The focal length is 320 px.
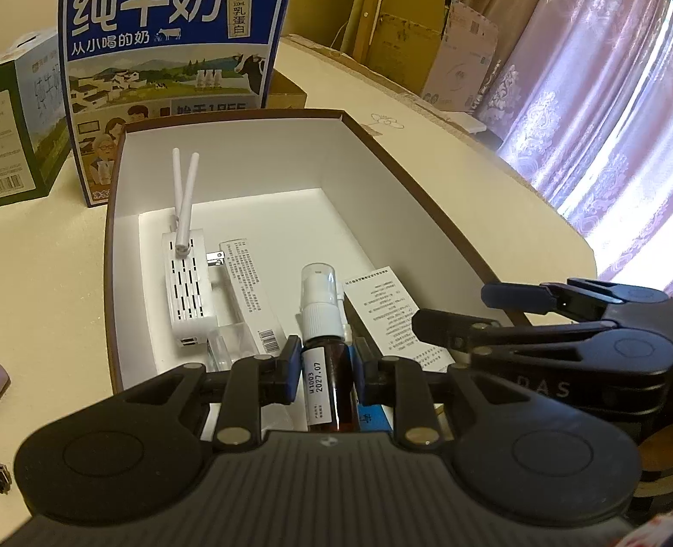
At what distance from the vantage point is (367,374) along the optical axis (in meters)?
0.10

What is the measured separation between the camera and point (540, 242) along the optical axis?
0.53m

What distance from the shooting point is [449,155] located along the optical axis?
63.4 centimetres

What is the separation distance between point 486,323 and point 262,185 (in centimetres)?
31.6

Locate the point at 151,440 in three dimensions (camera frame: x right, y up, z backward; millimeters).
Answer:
(-39, -36, -53)

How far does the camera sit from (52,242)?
26.2 cm

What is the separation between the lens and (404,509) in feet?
0.14

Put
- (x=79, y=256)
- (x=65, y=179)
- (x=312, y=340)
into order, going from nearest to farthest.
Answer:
(x=312, y=340) → (x=79, y=256) → (x=65, y=179)

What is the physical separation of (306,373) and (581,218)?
163.3 cm

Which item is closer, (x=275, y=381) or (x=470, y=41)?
(x=275, y=381)

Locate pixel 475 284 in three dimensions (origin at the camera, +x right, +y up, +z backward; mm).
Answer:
(109, -9, -237)

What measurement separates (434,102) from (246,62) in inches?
34.25

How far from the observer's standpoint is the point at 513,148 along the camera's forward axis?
135.0 centimetres

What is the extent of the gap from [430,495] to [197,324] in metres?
0.20

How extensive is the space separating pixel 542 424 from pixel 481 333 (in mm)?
77

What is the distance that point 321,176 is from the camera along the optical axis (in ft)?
1.34

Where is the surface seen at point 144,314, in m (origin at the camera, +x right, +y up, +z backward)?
(-0.163, -0.036, -0.237)

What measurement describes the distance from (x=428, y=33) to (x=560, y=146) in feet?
2.91

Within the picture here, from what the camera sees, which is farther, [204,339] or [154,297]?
[154,297]

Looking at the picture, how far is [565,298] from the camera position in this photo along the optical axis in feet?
0.55

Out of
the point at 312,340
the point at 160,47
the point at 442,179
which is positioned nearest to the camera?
the point at 312,340

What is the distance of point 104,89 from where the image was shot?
0.699 feet

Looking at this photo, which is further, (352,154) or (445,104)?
(445,104)
